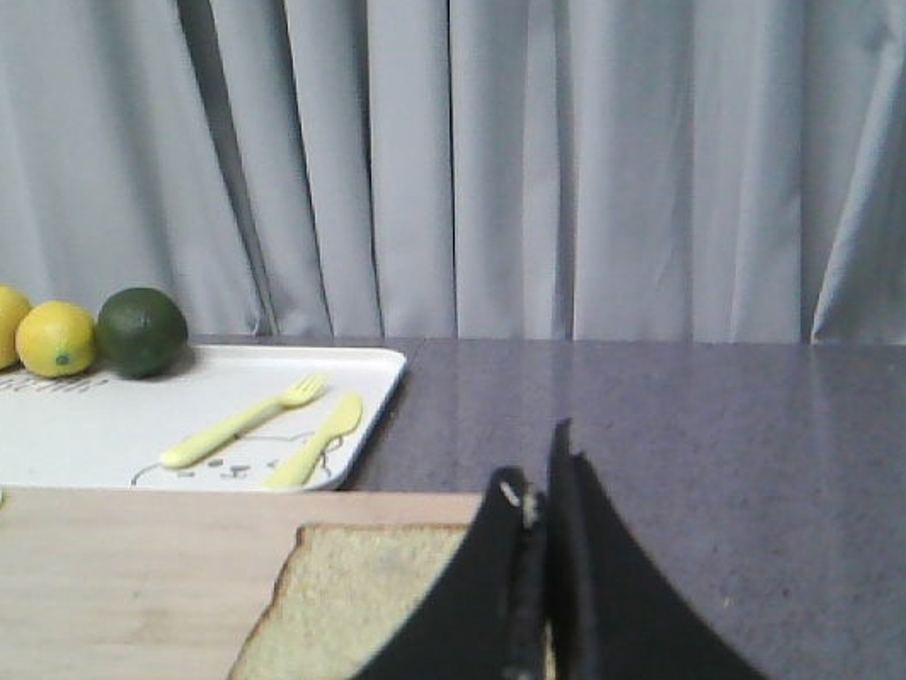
<question>Approach-axis distance from fingertips to the bread @ (x=349, y=583), please. Tell me briefly.</question>
<answer>20.4 cm.</answer>
<question>Is the gripper more to the left than the bread @ (x=349, y=583) is?</question>
<answer>No.</answer>
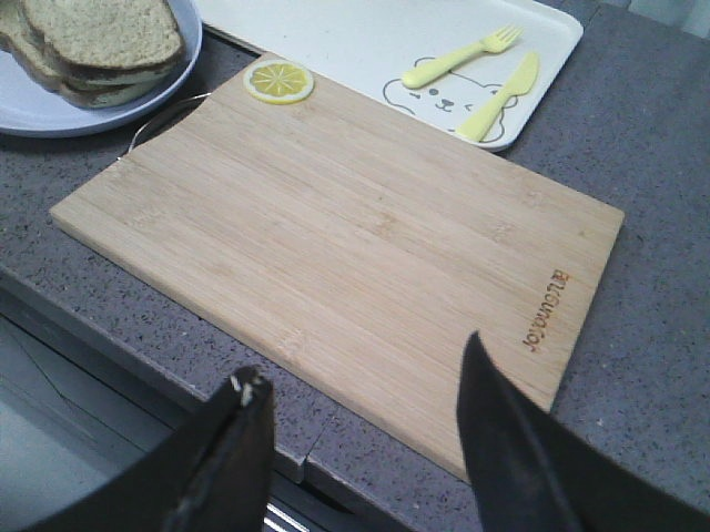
<question>Approach-axis distance from fingertips to the plate @ (x=33, y=111), please. Tell me briefly.</question>
<answer>34.8 cm.</answer>
<question>Is the gripper more to the left than the bread @ (x=97, y=41) is?</question>
<answer>No.</answer>
